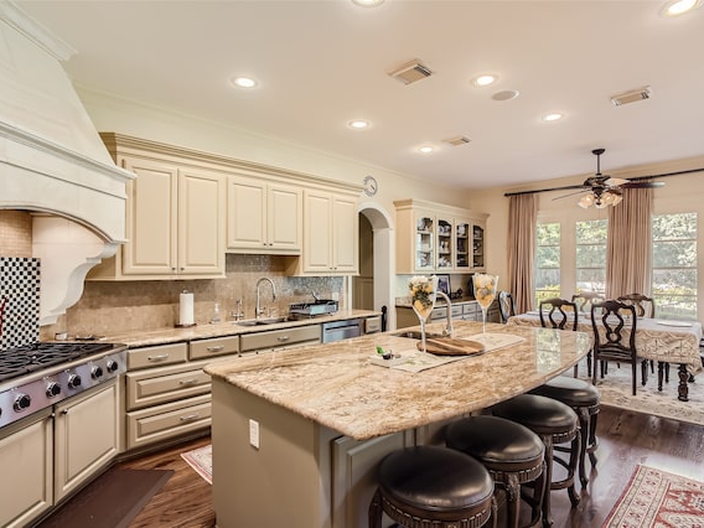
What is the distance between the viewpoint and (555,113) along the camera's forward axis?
3724 mm

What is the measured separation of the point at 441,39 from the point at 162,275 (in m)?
2.78

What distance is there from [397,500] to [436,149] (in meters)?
4.23

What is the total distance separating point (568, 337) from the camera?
290 centimetres

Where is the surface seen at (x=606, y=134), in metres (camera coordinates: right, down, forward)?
(2.80, -1.43, 4.34)

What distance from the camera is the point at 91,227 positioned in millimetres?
2637

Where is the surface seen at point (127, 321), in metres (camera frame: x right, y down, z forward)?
(-1.94, 0.50, 3.41)

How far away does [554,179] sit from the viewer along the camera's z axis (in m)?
6.62

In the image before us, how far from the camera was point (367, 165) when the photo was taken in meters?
5.58

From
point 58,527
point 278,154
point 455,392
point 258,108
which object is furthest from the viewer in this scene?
point 278,154

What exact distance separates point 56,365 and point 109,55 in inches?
80.2

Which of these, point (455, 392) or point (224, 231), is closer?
point (455, 392)

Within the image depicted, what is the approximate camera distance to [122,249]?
311 cm

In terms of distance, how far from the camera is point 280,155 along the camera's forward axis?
453 centimetres

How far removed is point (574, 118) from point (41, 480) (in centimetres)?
494

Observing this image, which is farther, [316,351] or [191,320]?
[191,320]

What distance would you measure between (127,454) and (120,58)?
284 centimetres

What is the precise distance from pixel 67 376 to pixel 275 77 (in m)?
2.44

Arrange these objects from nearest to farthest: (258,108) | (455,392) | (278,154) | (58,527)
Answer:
(455,392)
(58,527)
(258,108)
(278,154)

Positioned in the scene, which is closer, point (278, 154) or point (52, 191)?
point (52, 191)

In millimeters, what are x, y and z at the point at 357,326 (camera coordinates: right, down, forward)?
(67, 730, 4613)

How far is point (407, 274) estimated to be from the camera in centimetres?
612

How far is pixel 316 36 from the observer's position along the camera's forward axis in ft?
8.17
